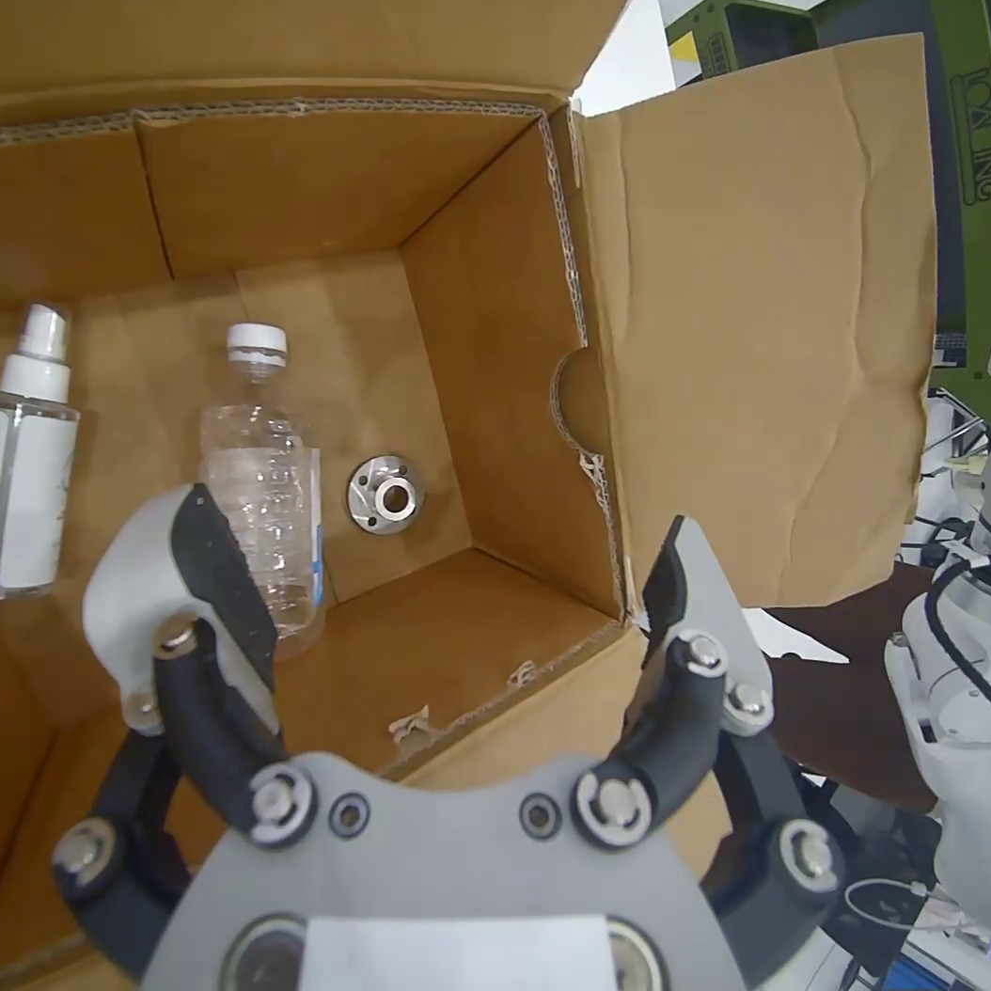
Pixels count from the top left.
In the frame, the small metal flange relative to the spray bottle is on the right.
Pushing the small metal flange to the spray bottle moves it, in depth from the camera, closer
